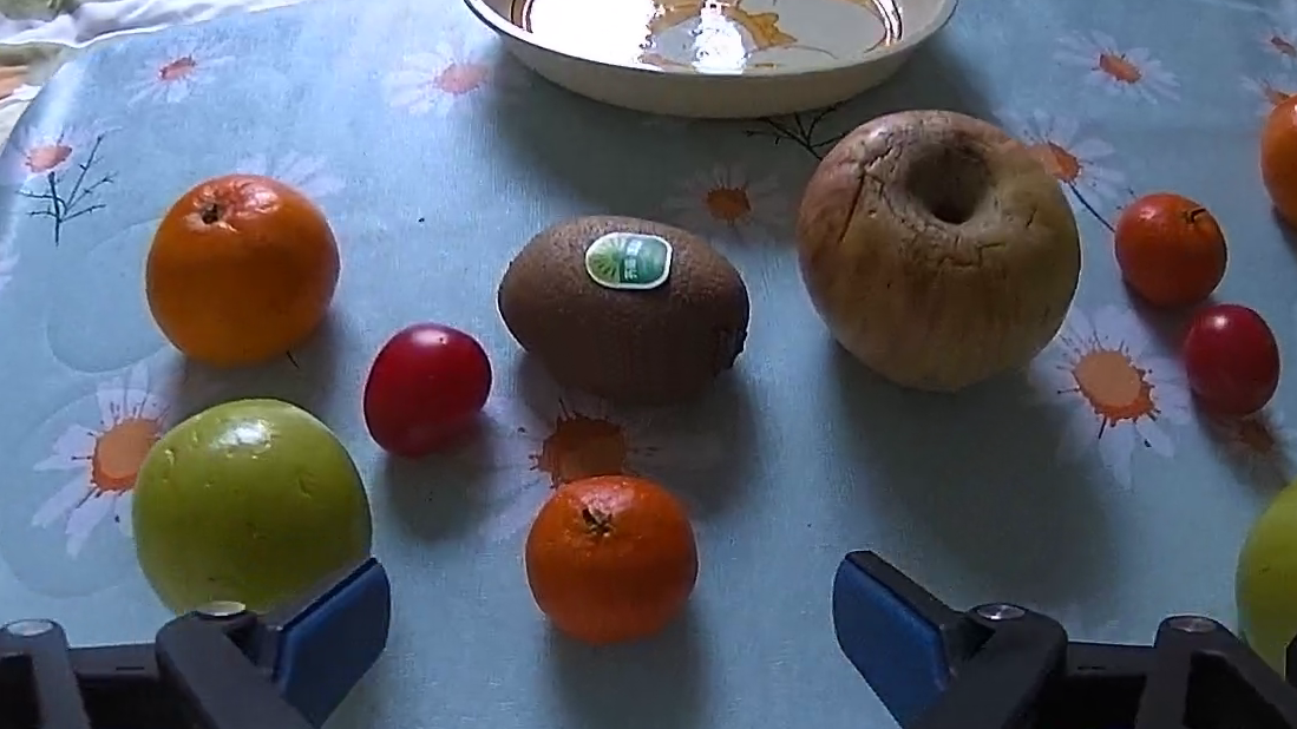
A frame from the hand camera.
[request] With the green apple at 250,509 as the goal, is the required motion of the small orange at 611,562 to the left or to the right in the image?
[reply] left
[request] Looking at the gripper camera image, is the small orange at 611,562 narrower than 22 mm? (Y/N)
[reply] N
